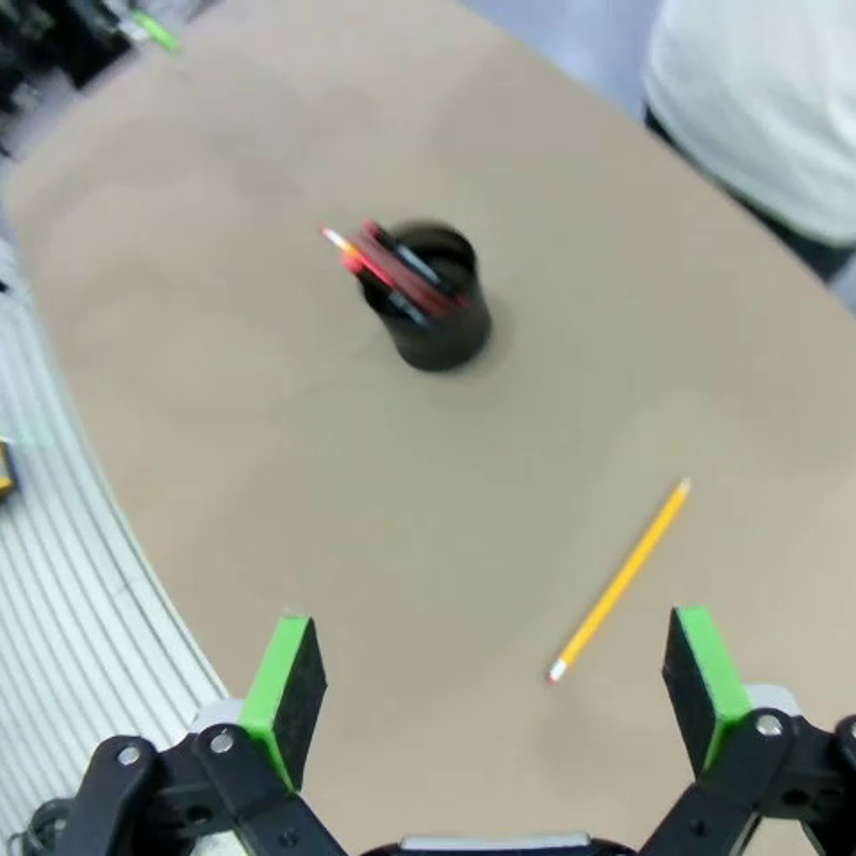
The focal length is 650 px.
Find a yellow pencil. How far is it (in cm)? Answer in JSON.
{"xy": [644, 548], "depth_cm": 45.8}
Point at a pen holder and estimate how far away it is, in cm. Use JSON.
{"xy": [453, 337], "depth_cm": 46.8}
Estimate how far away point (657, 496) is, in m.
0.47
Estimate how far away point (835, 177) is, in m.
0.56
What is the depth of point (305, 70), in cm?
63.7
